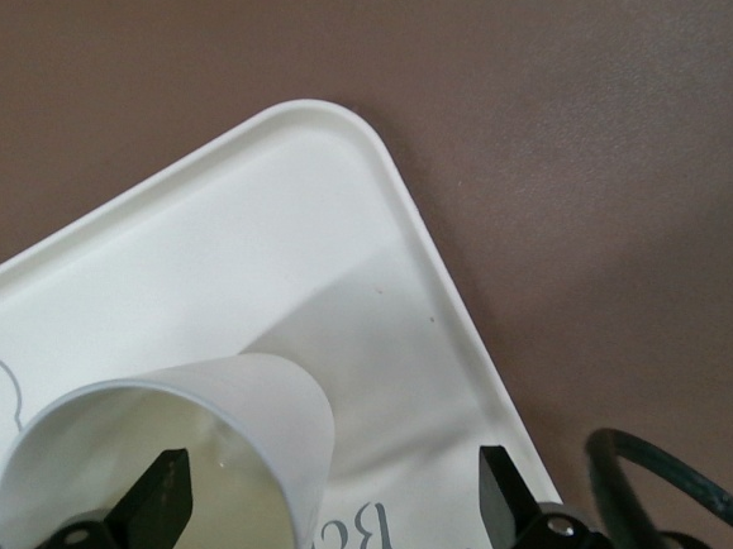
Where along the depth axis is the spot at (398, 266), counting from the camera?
181 mm
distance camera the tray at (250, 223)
189 mm
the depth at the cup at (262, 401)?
138 mm
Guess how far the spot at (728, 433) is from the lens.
169 mm
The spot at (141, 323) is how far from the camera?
198 mm
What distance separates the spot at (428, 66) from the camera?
179 mm
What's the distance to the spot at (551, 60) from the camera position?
173 mm
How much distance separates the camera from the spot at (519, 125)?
176 mm
